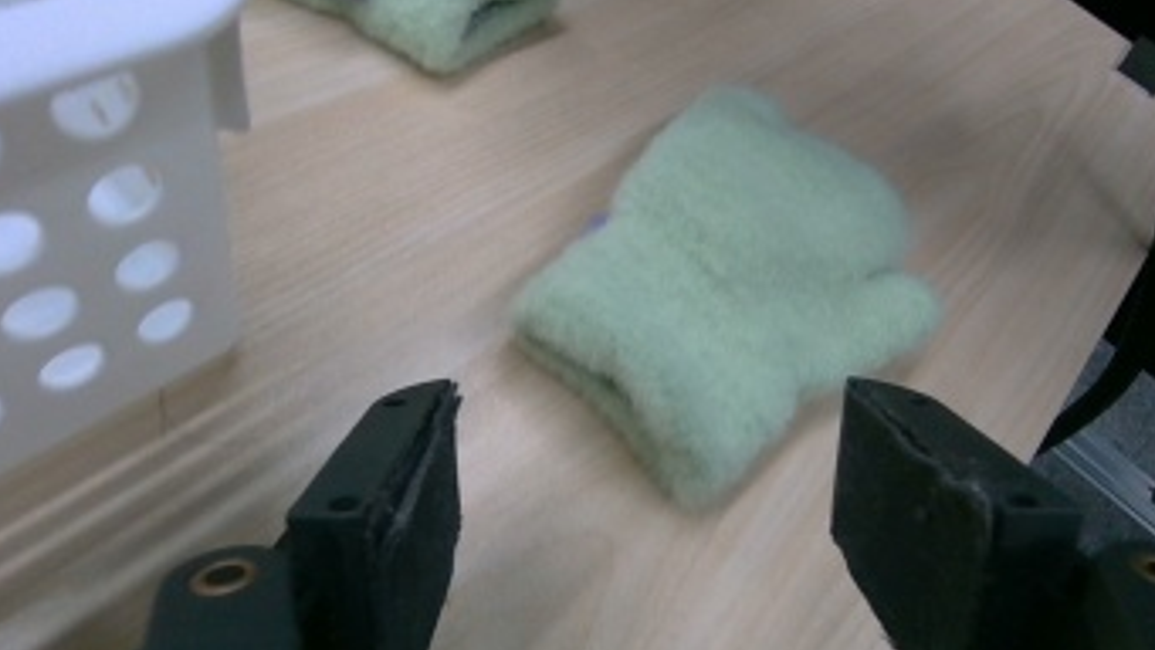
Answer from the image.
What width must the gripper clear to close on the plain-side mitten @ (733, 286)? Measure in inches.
The width of the plain-side mitten @ (733, 286) is 3 inches.
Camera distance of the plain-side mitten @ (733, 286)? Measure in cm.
In this image, the depth of the plain-side mitten @ (733, 286) is roughly 17 centimetres.
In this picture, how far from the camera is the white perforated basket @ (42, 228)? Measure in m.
The camera sees the white perforated basket @ (42, 228) at a depth of 0.09 metres.
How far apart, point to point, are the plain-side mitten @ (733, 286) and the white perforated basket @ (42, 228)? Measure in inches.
The real-world distance between the plain-side mitten @ (733, 286) and the white perforated basket @ (42, 228) is approximately 5 inches.
